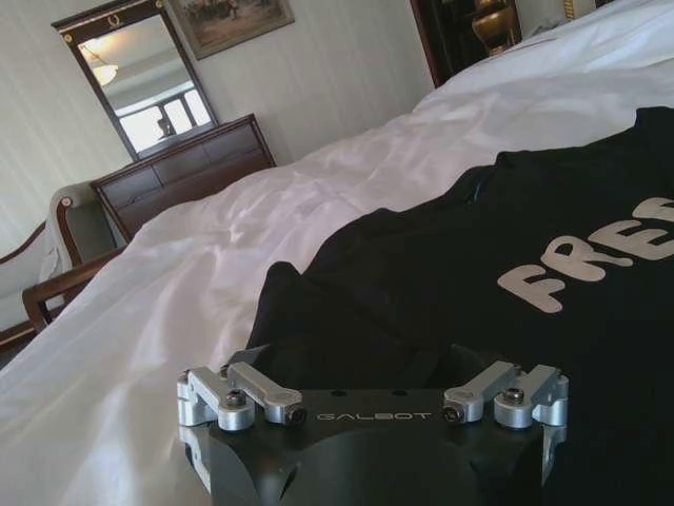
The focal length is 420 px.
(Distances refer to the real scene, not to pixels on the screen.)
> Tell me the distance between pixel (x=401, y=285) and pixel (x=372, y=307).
0.030 m
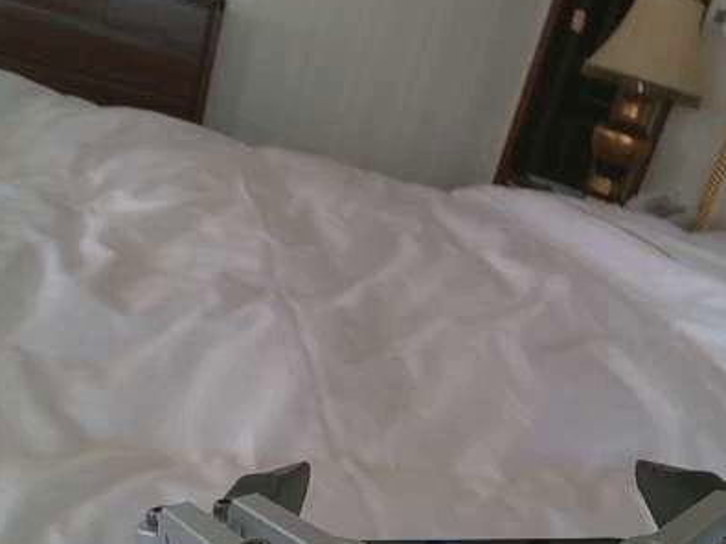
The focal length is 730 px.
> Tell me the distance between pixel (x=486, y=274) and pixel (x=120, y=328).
0.559 m
